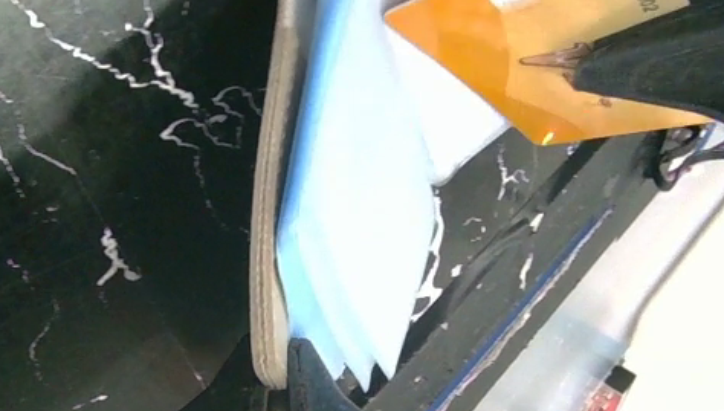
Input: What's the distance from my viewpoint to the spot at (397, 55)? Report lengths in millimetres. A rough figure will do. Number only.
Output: 159
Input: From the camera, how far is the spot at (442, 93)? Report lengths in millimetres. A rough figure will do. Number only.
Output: 182
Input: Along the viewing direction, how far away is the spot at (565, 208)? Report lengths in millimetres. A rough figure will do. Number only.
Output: 358
